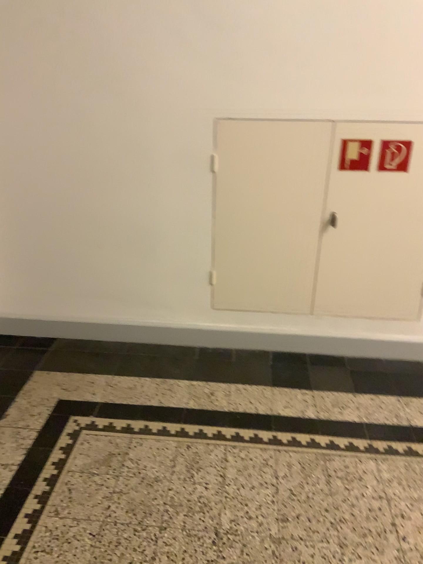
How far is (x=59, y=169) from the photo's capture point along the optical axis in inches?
93.6

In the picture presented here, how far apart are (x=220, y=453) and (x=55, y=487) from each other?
645 mm

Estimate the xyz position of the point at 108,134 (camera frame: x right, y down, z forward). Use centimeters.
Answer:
(-50, -68, 227)

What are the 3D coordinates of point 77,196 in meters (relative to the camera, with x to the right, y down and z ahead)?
(-0.69, -0.41, 2.42)

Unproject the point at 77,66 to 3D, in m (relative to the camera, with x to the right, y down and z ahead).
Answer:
(-0.61, -0.96, 2.17)

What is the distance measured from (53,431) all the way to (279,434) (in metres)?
0.97

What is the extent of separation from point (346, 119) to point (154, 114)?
88 centimetres

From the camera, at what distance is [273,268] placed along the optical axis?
2434 millimetres

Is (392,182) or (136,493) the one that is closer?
(136,493)

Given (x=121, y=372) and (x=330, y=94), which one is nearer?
(x=330, y=94)

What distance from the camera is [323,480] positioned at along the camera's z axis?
5.94 feet

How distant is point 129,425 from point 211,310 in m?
0.78

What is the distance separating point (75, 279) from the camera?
8.60ft

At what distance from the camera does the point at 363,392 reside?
2.32 metres

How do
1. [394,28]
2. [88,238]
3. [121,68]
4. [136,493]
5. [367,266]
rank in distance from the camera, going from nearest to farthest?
[136,493] → [394,28] → [121,68] → [367,266] → [88,238]

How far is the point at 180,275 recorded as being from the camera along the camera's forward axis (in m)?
2.52

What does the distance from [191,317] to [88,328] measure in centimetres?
61

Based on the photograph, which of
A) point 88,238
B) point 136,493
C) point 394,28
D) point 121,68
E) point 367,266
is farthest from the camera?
point 88,238

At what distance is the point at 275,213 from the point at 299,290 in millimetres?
436

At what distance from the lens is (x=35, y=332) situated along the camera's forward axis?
2727 mm

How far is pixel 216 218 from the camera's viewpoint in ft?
7.77

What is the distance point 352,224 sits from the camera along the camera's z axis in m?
2.28

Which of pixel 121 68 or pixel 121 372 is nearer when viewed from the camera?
pixel 121 68
